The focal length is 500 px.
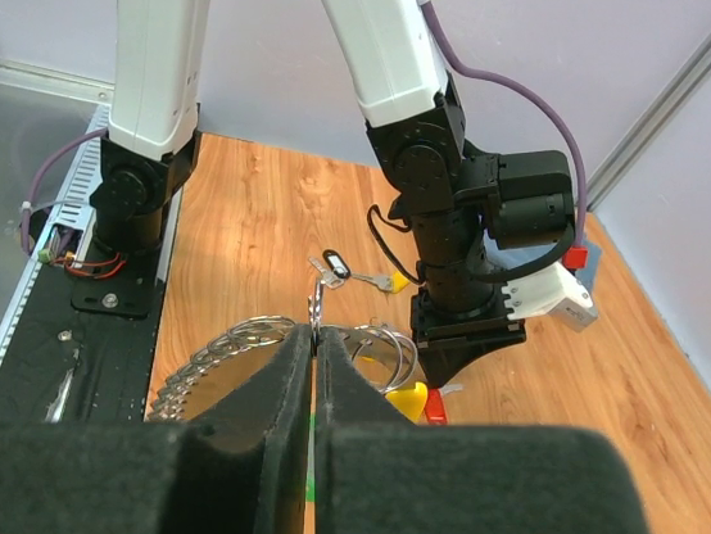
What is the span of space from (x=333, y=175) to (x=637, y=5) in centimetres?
49.2

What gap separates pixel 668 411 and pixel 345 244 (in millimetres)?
456

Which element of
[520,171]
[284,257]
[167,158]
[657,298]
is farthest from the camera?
[657,298]

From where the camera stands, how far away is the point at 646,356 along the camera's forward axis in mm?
694

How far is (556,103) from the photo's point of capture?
2.715 feet

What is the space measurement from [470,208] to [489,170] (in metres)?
0.032

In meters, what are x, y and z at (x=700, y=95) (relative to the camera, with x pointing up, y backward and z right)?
(0.266, -0.790, 0.534)

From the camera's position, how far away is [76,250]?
0.502m

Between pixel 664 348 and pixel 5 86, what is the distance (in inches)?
38.16

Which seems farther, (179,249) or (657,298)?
(657,298)

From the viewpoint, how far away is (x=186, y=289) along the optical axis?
51.5 centimetres

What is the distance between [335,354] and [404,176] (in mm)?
261

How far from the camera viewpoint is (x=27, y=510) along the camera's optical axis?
29mm

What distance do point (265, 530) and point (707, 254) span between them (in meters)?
0.866

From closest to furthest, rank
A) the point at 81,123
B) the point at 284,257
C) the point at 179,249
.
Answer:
the point at 179,249 → the point at 284,257 → the point at 81,123

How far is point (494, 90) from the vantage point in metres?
0.787

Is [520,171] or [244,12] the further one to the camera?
[244,12]

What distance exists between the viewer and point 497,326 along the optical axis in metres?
0.440

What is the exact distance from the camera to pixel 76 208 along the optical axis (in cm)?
53.8

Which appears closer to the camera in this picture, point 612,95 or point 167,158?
point 167,158

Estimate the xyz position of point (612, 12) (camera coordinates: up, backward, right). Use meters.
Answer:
(0.363, -0.721, 0.366)

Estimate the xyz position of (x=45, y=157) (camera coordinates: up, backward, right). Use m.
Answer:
(0.130, -0.575, -0.367)

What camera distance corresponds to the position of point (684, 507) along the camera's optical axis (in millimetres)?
537
